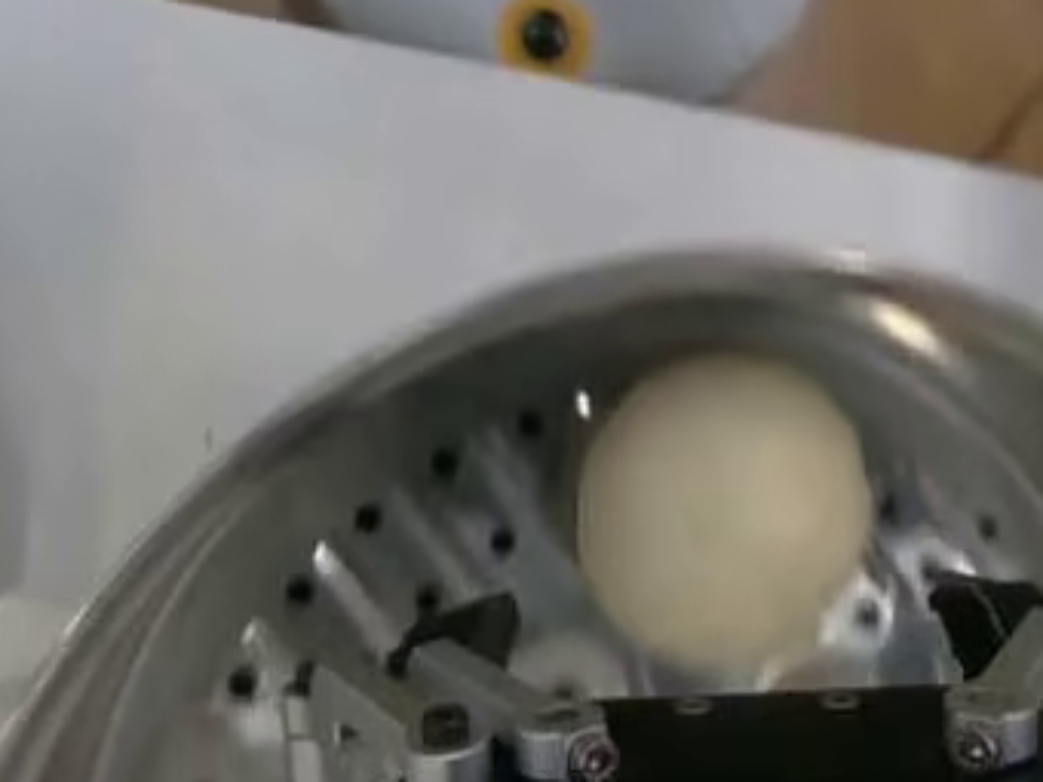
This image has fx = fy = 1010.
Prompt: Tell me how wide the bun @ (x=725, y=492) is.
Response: Approximately 0.068 meters.

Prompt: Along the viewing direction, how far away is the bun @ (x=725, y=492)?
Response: Roughly 0.225 meters.

